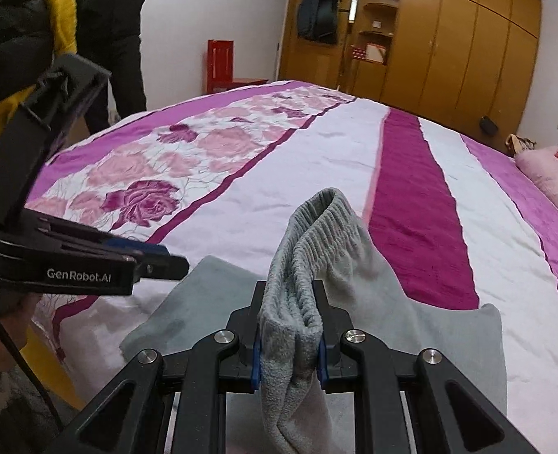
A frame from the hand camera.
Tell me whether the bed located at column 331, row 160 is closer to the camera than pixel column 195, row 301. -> no
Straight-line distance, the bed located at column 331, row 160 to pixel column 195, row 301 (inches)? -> approx. 14.9 in
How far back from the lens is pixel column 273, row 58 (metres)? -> approx. 2.794 m
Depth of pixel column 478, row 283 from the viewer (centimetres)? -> approx. 26.9 cm
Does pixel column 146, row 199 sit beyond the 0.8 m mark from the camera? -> no
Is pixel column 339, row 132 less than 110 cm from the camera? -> yes
